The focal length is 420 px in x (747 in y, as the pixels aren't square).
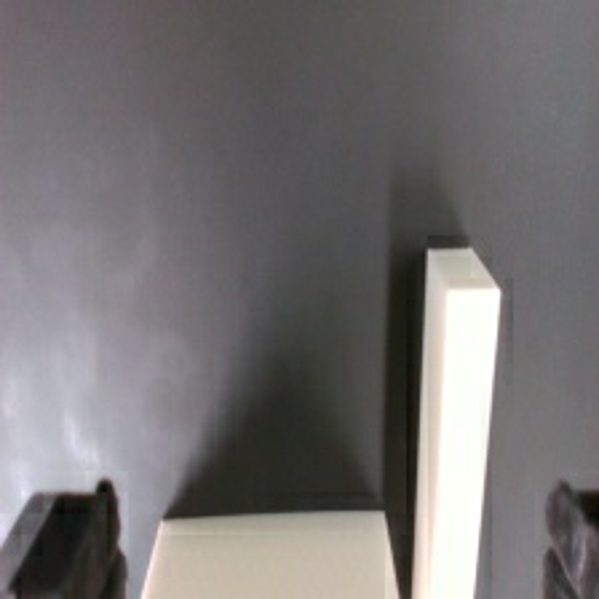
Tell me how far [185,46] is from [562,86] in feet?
0.53

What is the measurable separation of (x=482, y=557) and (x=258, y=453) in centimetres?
12.8

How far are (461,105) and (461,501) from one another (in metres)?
0.10

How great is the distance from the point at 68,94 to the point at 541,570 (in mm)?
274

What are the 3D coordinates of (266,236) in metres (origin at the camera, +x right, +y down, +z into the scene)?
(-0.017, -0.015, 0.195)

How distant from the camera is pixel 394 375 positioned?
0.690 feet

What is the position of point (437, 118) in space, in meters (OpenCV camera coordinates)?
(0.058, -0.043, 0.185)

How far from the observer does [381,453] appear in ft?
0.72

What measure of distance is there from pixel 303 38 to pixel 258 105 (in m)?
0.03

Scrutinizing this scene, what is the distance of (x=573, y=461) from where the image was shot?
0.726ft

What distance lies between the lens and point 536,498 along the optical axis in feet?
0.74

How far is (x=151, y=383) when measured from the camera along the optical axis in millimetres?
210

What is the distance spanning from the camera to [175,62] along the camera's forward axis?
0.587 feet

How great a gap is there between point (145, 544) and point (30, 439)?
0.213ft

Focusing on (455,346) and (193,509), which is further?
(193,509)

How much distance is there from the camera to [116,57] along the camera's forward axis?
178mm

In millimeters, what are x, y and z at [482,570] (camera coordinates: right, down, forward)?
(99, 86, 235)

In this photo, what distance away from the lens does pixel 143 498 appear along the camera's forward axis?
0.22 meters

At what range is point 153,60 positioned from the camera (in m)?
0.18
